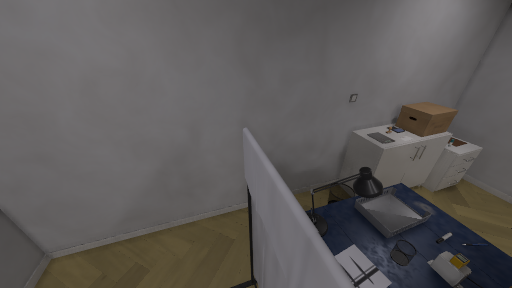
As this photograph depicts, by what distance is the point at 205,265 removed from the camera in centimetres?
165.1

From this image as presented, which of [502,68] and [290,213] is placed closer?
[290,213]

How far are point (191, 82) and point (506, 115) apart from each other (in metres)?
3.468

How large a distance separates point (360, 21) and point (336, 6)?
28.2cm

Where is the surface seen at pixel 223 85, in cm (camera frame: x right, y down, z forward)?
(-25.6, -46.0, 146.1)

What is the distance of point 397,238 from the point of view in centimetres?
106.5

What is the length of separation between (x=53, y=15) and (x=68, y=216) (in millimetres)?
1513

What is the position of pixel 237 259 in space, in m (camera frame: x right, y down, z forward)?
(-0.169, 1.052, 1.693)

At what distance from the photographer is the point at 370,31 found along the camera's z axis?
64.35 inches

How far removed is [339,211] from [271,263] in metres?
0.604

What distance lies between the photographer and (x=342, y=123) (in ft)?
6.754

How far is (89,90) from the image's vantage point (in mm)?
1210

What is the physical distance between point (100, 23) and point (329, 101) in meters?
1.834

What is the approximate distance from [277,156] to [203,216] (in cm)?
105.3

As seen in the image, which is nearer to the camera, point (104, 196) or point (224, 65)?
point (224, 65)

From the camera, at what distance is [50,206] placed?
4.884 feet

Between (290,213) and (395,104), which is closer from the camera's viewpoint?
(290,213)

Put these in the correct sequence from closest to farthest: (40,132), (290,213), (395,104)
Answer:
(290,213) < (40,132) < (395,104)

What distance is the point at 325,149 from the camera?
2.172 metres

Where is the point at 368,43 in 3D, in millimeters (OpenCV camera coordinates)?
(1020, -911, 1685)

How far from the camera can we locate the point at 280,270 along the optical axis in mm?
771

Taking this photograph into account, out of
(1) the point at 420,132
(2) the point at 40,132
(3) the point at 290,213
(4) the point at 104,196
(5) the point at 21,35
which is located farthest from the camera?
(1) the point at 420,132

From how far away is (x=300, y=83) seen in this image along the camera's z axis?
166.3 centimetres
